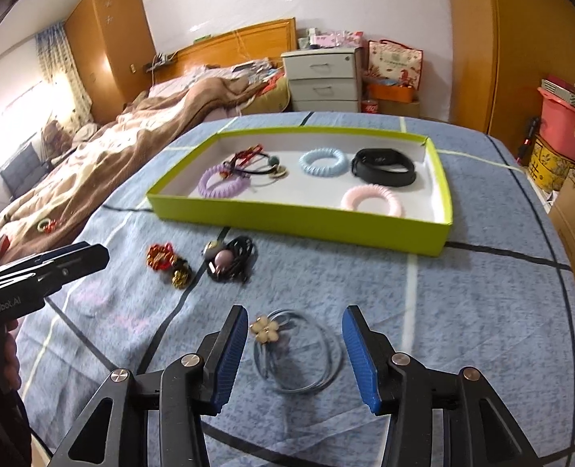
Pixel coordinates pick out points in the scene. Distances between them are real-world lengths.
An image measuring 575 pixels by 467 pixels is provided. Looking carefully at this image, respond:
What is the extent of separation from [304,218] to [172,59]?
2.386 metres

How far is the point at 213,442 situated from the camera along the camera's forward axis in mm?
94

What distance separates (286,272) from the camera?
0.172m

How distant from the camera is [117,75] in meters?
1.445

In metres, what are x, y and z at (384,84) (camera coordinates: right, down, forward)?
(0.582, -0.930, 1.244)

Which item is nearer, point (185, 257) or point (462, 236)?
point (462, 236)

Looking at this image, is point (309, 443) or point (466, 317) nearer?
point (309, 443)

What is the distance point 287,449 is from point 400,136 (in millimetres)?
293

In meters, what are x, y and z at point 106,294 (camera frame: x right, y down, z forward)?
(-0.172, 0.054, 0.184)

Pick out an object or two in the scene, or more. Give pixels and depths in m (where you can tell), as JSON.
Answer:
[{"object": "black wristband", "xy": [384, 167]}, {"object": "table", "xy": [476, 302], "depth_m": 0.125}, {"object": "pale-blue spiral tie", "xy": [322, 162]}, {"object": "pink spiral tie", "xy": [372, 199]}, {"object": "tray", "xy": [295, 218], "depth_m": 0.177}, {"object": "lilac spiral hair tie", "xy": [221, 188]}]

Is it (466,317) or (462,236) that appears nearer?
(466,317)

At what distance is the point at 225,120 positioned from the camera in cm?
46.0

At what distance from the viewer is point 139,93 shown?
1.733 meters

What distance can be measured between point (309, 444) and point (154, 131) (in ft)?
3.198

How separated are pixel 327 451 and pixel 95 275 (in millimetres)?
265

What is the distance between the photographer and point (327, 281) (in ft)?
0.527

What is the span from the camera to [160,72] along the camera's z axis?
176.6 centimetres

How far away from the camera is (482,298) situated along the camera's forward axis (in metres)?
0.125
